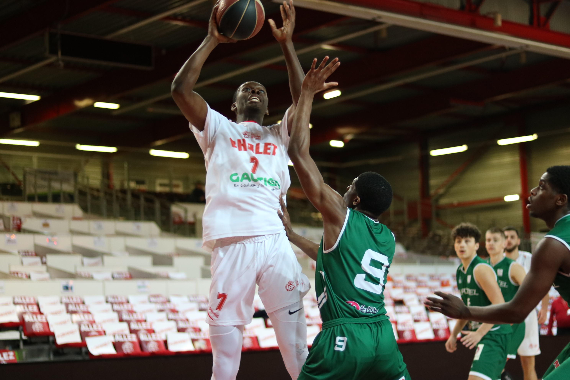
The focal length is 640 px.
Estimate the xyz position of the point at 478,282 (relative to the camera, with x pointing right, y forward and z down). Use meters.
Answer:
(1.72, 5.69, 0.82)

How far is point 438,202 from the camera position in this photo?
24.8 metres

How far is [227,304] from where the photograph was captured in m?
3.61

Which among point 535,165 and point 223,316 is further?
point 535,165

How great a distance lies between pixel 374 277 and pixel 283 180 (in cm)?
89

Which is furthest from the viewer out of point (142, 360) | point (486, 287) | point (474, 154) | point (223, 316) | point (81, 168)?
point (474, 154)

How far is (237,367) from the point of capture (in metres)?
3.70

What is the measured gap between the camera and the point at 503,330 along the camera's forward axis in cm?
558

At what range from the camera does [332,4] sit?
9.23 m

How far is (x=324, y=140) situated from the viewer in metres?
22.0

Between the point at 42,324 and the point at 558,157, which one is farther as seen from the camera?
the point at 558,157

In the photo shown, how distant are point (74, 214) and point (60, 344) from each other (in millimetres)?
8275

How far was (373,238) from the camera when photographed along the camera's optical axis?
349 cm

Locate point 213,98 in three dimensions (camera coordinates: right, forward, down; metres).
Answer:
(-2.20, 19.59, -2.81)

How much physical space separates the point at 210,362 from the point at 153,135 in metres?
15.3

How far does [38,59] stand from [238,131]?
43.7ft

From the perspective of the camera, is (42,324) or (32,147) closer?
(42,324)

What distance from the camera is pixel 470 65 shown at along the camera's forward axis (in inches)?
688

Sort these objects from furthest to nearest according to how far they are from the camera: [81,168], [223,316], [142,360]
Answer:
1. [81,168]
2. [142,360]
3. [223,316]

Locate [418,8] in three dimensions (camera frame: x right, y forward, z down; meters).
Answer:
(2.16, 10.34, -2.94)

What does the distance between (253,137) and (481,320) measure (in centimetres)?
167

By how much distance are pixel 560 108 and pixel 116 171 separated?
15.4 metres

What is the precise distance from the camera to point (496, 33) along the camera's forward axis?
1125 cm
